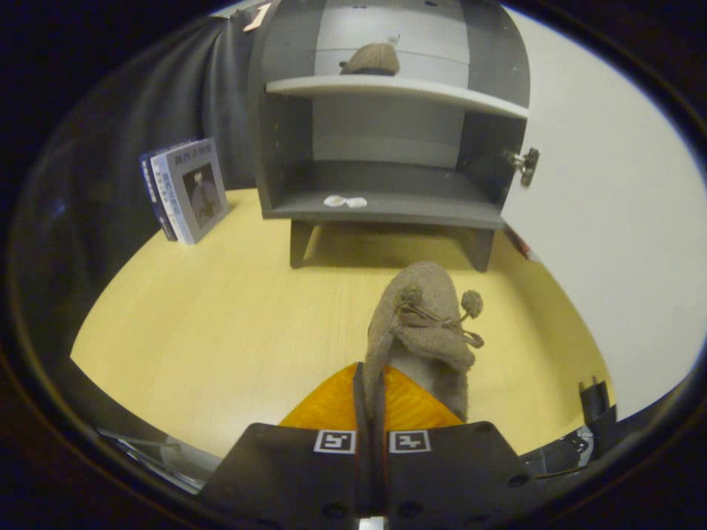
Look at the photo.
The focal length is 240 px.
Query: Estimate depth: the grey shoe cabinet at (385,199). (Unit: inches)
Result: 13 inches.
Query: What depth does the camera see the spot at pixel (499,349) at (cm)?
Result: 26 centimetres.
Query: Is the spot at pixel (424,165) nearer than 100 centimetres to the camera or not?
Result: Yes.
